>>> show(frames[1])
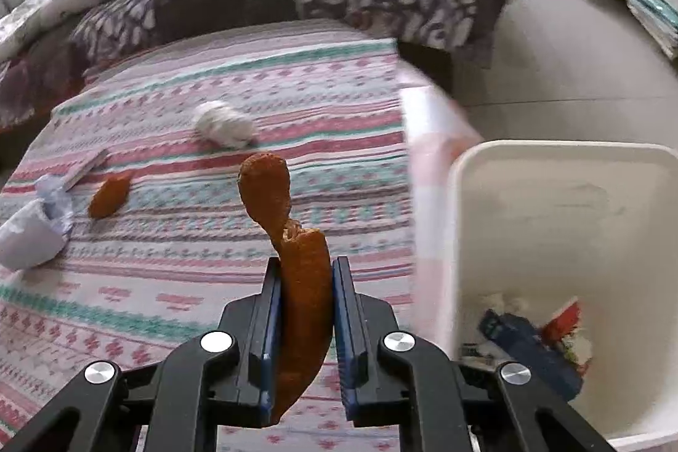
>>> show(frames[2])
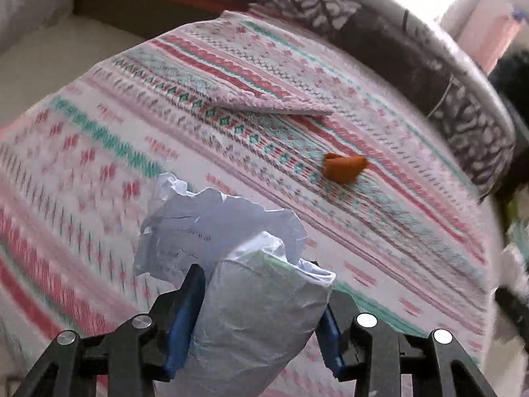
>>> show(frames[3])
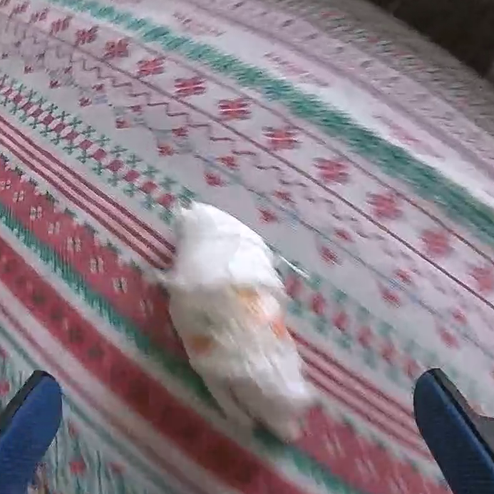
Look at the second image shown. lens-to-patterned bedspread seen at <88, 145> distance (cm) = 20
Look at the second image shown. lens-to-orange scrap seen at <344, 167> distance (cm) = 26
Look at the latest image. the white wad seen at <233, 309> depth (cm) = 14
